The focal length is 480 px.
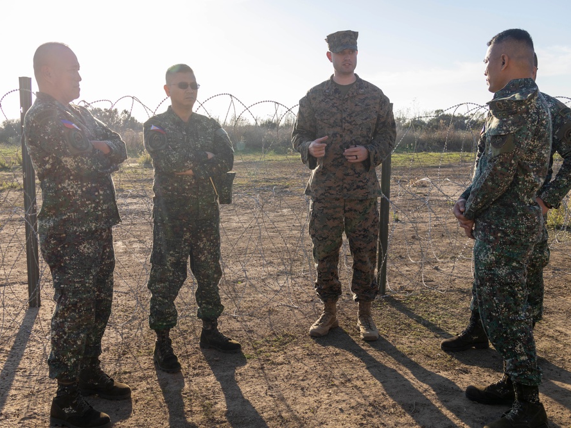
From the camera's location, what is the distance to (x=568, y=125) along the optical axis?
9.57ft

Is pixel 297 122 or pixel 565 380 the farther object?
pixel 297 122

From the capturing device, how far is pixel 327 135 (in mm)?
3636

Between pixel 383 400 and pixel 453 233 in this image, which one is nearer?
pixel 383 400

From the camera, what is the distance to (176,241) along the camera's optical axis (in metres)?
3.27

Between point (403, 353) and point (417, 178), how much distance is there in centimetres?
1038

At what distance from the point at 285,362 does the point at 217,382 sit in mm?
517

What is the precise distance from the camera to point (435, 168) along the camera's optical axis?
56.3 ft

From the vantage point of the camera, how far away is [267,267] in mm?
5501

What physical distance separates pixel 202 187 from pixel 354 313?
1.84 meters

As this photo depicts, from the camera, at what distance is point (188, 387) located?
119 inches

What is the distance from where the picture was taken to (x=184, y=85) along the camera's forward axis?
318cm

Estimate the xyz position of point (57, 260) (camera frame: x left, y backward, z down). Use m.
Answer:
(1.22, -2.58, 0.25)

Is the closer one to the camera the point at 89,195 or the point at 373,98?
the point at 89,195

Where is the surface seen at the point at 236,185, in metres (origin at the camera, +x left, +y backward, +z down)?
(1.16, -11.46, -0.69)

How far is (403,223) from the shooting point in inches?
303

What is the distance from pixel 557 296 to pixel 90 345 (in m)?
4.12

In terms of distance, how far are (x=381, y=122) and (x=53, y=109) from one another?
7.37 feet

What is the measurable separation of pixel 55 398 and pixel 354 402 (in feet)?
5.48

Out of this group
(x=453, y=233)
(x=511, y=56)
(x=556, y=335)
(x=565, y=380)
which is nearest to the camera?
(x=511, y=56)

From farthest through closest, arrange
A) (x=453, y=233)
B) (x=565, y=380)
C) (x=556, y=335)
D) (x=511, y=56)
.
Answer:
1. (x=453, y=233)
2. (x=556, y=335)
3. (x=565, y=380)
4. (x=511, y=56)

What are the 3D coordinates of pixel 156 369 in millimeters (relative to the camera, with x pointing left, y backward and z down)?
(869, -3253, 1050)

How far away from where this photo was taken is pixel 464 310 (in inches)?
168
